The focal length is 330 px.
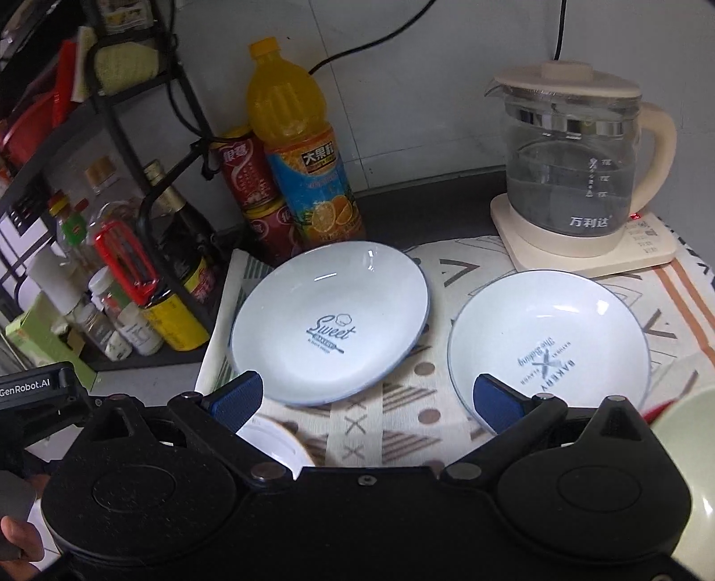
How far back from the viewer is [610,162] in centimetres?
21.4

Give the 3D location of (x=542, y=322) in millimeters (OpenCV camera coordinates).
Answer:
(163, 26, 278)

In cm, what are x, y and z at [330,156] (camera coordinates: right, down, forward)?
(-3.9, -15.1, 34.1)

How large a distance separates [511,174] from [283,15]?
1.049ft

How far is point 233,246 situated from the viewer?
41.8 centimetres

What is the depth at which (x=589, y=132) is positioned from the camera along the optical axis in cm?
20.6

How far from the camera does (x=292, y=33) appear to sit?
29.6cm

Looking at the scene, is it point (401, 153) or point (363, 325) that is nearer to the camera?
point (363, 325)

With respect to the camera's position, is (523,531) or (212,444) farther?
(212,444)

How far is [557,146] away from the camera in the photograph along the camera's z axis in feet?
0.760

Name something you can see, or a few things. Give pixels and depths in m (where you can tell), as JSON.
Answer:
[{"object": "orange juice bottle", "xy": [304, 152], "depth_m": 0.320}, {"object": "green bowl", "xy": [691, 481]}, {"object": "patterned cloth", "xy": [402, 429], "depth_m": 0.254}, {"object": "glass kettle", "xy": [572, 170]}]

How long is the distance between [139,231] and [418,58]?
35.9 cm

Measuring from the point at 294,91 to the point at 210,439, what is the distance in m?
0.325

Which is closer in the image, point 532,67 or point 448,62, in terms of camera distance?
point 532,67

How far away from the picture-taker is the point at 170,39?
254 millimetres

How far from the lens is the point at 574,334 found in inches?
10.24

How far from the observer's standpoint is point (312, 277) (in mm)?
383

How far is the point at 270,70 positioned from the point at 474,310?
1.017ft
